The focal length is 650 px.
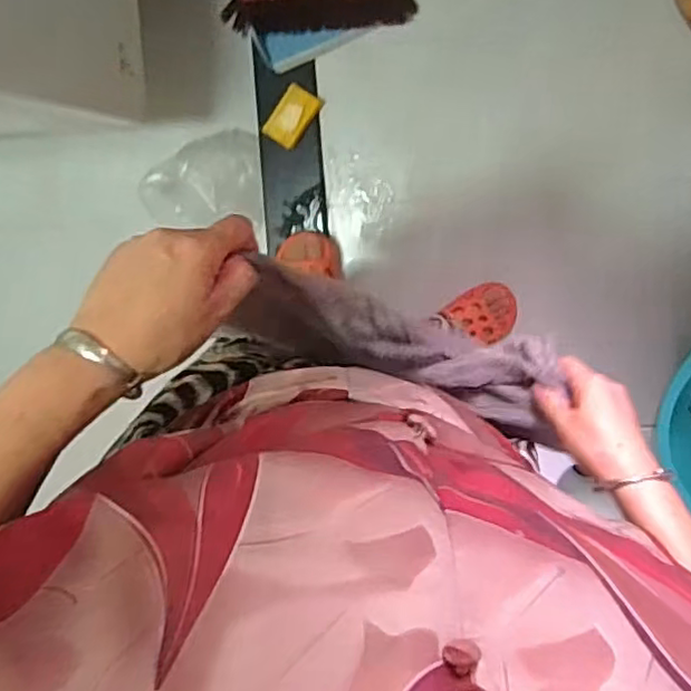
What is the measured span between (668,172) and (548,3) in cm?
37.7

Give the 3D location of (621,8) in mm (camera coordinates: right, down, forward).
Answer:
(489, -600, 1024)

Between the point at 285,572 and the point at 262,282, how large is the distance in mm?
290

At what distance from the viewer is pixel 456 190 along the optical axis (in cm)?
118.8

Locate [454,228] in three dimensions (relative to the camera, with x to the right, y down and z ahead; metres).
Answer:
(0.210, -0.226, 1.211)

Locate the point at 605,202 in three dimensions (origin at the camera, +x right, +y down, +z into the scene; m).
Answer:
(0.479, -0.262, 1.122)

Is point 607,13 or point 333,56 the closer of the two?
point 607,13

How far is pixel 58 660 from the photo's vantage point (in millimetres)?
198

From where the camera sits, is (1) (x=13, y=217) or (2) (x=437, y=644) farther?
(1) (x=13, y=217)

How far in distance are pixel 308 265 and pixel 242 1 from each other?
1.560 feet

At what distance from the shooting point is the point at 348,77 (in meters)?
1.17

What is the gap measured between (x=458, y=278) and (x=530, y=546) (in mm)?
1034

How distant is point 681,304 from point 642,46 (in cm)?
47.3

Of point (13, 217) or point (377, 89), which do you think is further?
point (13, 217)

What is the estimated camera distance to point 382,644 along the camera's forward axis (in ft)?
0.65

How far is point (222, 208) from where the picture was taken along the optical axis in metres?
1.26

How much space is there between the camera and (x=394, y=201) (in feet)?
3.98

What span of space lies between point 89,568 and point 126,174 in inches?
53.83

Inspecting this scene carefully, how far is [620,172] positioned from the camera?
1.10 metres

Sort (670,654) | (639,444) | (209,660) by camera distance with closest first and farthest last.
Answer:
1. (209,660)
2. (670,654)
3. (639,444)

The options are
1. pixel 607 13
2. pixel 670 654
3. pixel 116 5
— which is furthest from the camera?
pixel 116 5

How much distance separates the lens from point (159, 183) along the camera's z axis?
1.25m

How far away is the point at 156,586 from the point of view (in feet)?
0.68
